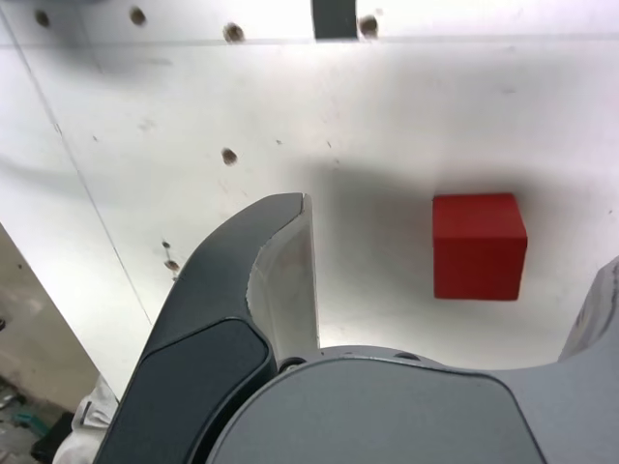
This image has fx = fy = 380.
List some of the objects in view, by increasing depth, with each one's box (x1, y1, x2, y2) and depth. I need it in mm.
- red cube: [432, 193, 527, 301], 168 mm
- white cloth: [53, 377, 118, 464], 814 mm

